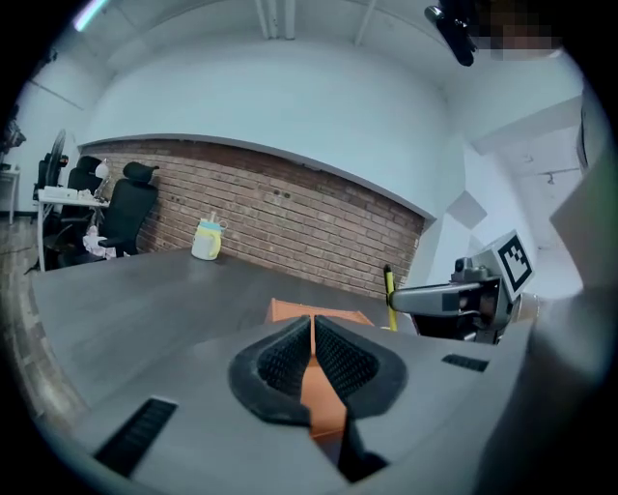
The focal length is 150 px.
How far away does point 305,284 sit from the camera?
2.345 feet

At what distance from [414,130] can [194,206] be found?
1.724 meters

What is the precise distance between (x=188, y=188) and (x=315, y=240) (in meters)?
0.986

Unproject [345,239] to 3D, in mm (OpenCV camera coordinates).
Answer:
(239, -45, 949)

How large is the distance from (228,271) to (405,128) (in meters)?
1.448

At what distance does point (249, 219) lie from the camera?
88.8 cm

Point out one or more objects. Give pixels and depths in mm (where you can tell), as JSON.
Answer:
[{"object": "orange box", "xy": [319, 387]}, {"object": "pale cup", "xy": [205, 238], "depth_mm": 539}]

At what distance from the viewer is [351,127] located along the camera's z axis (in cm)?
76.0

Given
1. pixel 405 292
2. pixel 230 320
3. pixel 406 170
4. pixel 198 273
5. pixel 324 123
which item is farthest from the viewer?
pixel 406 170

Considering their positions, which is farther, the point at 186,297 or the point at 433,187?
the point at 433,187

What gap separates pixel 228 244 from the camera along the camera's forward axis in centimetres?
88.9

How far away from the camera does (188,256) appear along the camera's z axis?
0.521 m

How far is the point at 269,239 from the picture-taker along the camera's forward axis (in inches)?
35.76

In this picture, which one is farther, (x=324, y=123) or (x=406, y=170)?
(x=406, y=170)

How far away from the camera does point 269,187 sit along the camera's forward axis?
881 millimetres

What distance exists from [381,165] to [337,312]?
0.901m

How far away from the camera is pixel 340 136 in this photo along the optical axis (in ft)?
2.500

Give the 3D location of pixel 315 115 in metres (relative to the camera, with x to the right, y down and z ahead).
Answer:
(0.039, -0.824, 0.736)
